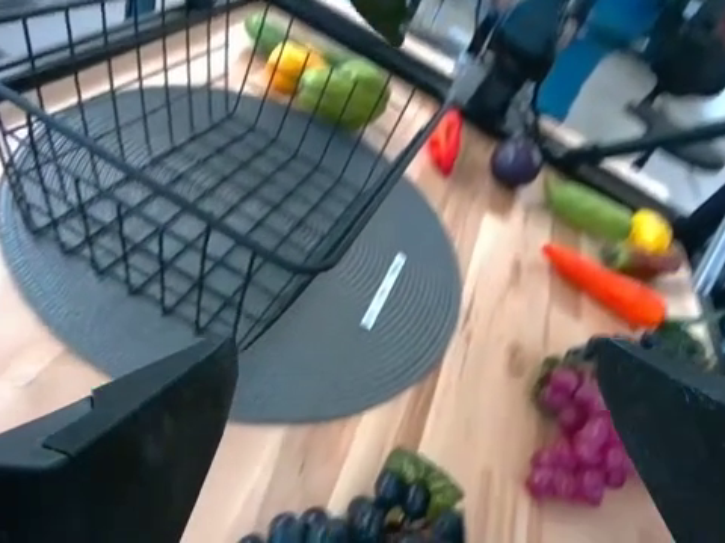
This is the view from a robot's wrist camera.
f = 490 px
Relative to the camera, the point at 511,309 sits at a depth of 45.9 cm.
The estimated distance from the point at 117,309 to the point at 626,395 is 29.8 cm.
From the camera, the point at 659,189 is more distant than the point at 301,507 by 51.2 cm.
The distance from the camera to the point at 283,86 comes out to 55.5 cm.
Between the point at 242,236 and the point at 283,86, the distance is 38.7 cm.
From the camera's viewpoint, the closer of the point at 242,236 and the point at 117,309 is the point at 242,236.
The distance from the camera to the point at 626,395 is 9.5 cm.
